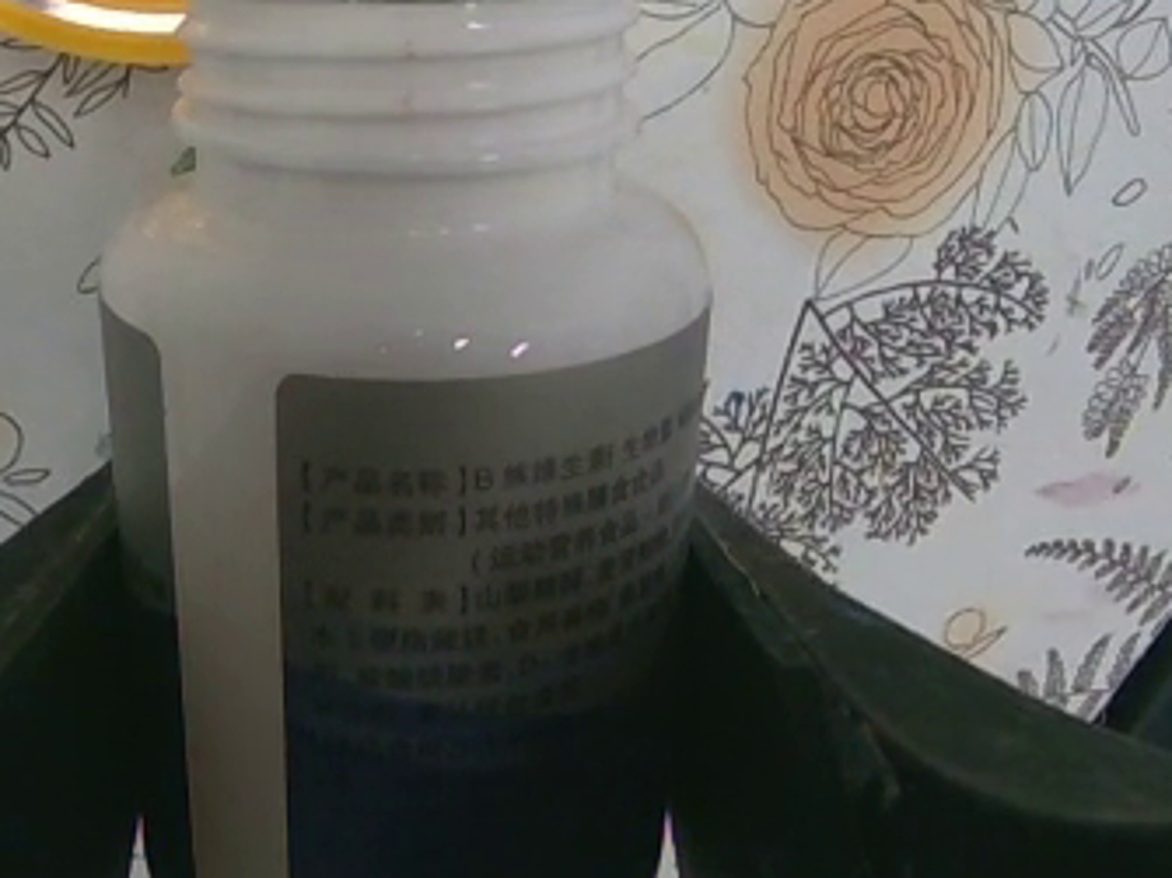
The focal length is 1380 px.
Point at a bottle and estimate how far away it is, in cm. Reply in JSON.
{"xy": [404, 334], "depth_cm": 9.3}
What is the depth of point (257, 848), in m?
0.109
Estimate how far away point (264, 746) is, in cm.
10.5
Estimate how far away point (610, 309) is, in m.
0.097
